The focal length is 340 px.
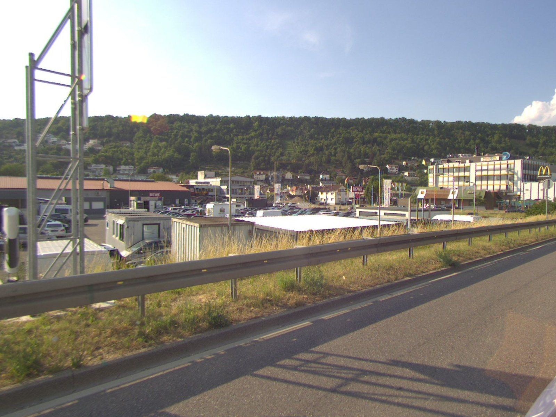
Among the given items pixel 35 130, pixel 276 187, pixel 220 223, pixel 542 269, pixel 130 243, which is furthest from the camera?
pixel 276 187

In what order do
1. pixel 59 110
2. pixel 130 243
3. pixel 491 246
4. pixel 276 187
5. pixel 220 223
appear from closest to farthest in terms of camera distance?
pixel 59 110 < pixel 491 246 < pixel 220 223 < pixel 130 243 < pixel 276 187

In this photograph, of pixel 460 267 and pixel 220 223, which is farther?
pixel 220 223

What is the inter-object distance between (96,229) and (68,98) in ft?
129

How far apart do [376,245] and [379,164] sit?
1370 cm

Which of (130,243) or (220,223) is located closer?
(220,223)

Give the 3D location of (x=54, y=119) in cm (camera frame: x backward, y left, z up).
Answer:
(-483, 305, 118)

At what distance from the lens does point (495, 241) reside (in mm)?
11712

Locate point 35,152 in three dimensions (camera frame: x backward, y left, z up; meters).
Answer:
(-4.69, 3.20, 0.71)

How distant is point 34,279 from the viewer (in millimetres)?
9122

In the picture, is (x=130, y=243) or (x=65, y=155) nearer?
(x=65, y=155)

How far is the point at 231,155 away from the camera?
13.2 metres

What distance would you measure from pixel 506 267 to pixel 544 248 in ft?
17.3

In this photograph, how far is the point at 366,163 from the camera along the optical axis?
20.0m

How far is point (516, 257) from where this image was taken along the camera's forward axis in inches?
384

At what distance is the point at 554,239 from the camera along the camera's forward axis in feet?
48.4

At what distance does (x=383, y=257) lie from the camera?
27.2ft

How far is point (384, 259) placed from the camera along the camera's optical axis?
25.8 ft

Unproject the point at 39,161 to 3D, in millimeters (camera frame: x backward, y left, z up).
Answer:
(-4224, 2848, 538)

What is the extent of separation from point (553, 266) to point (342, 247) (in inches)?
239

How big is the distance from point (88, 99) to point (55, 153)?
2.54ft

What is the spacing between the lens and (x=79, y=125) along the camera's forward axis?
14.9 ft

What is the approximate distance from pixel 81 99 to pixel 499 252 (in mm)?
11012
